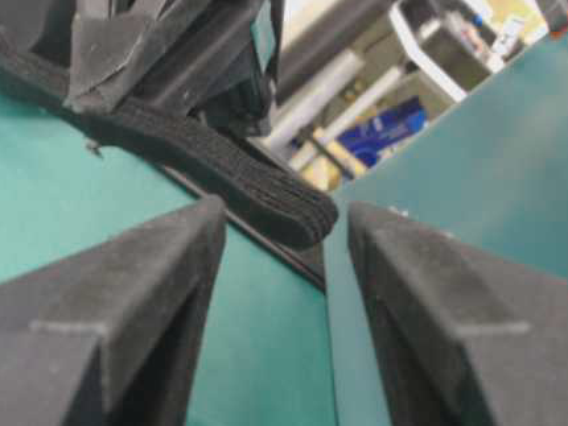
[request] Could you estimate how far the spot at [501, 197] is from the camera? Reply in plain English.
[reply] The distance from the camera to the spot at [501, 197] is 0.721 m.
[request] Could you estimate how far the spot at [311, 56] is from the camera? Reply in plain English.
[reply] The distance from the camera to the spot at [311, 56] is 2.408 m.
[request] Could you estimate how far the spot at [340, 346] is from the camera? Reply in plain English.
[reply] The distance from the camera to the spot at [340, 346] is 0.748 m.
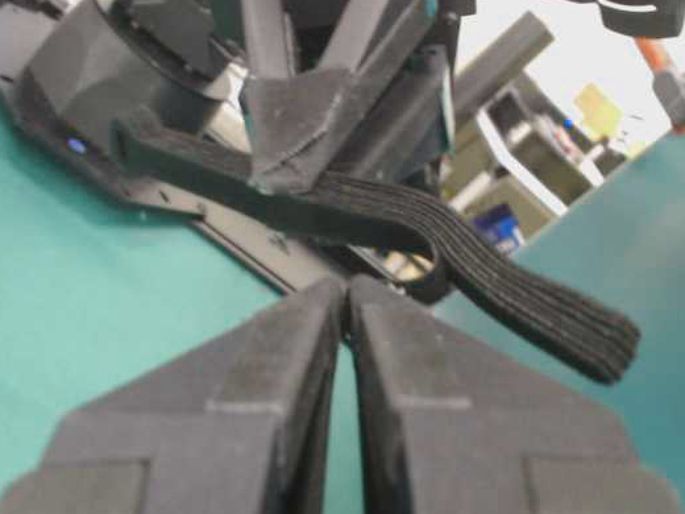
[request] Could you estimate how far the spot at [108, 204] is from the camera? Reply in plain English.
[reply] The distance from the camera to the spot at [108, 204] is 0.609 m.
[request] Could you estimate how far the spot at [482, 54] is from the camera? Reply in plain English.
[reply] The distance from the camera to the spot at [482, 54] is 2.266 m.
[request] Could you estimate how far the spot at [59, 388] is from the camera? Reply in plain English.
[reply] The distance from the camera to the spot at [59, 388] is 0.443 m.
